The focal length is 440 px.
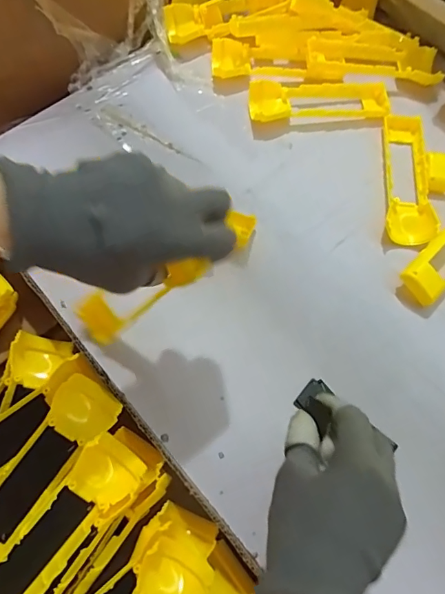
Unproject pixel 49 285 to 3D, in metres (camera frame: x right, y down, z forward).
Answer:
(-0.170, -0.011, 0.431)

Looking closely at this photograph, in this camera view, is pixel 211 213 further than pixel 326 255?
No

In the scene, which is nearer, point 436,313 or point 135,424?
point 135,424

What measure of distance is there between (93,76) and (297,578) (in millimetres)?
567

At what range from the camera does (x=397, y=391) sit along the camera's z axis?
0.407 m

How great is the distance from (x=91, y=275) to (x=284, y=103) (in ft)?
1.217

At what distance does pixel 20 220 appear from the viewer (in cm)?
23.0

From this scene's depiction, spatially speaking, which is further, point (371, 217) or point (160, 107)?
point (160, 107)

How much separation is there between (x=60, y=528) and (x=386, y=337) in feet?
1.073

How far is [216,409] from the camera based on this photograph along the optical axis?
0.395 meters

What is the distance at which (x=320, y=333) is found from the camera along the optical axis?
1.422 feet

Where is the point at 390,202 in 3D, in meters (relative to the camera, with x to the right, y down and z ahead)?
(0.177, -0.099, 0.460)

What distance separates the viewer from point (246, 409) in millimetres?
399

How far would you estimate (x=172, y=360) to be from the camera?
409 millimetres

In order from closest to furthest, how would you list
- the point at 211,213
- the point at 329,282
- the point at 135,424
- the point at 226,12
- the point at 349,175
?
the point at 211,213
the point at 135,424
the point at 329,282
the point at 349,175
the point at 226,12

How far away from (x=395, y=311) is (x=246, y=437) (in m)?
0.194

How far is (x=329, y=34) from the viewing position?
538 millimetres

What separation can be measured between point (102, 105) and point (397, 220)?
37.1 centimetres

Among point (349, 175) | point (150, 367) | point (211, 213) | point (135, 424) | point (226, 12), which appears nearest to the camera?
point (211, 213)

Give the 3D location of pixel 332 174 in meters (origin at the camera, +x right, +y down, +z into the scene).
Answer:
(0.126, -0.140, 0.501)

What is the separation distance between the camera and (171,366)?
407 mm

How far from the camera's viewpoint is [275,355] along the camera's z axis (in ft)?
1.396
